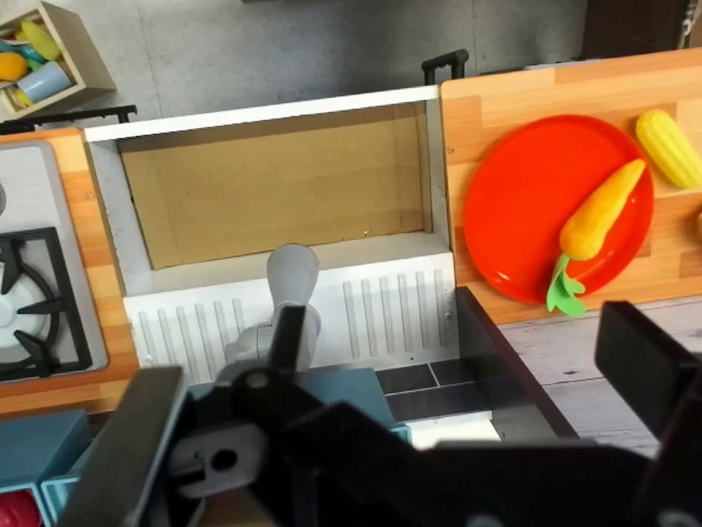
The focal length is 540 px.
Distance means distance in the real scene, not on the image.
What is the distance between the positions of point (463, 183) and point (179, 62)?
0.72m

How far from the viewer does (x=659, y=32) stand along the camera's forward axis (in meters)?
0.79

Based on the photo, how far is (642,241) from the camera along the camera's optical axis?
0.52 metres

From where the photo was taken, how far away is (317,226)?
612mm

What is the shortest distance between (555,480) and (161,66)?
107.7cm

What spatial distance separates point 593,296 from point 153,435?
1.743 feet

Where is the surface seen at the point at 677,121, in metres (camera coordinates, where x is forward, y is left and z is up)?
(0.503, -0.310, 0.135)

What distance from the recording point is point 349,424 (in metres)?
0.09

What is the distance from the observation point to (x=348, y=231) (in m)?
0.62

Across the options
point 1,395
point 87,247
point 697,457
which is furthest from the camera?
point 1,395

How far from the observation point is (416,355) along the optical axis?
55.6 cm

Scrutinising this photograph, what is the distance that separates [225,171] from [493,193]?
0.28m

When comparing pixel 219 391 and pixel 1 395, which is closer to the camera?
pixel 219 391

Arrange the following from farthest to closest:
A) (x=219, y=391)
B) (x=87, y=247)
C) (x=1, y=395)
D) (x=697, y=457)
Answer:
(x=1, y=395) > (x=87, y=247) > (x=219, y=391) > (x=697, y=457)

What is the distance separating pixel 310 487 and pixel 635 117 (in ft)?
1.70

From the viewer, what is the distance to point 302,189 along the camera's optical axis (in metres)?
0.60

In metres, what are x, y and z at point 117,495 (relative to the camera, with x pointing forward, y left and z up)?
(0.083, 0.036, -0.035)

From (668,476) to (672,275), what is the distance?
55.2 centimetres

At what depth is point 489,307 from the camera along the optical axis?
0.54 metres

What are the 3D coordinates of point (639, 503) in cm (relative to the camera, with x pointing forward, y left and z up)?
(7.2, -3.9, -3.2)

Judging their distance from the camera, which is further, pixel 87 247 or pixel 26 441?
pixel 87 247

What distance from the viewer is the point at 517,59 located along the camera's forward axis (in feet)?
3.45

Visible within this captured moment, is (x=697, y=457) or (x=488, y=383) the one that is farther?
(x=488, y=383)
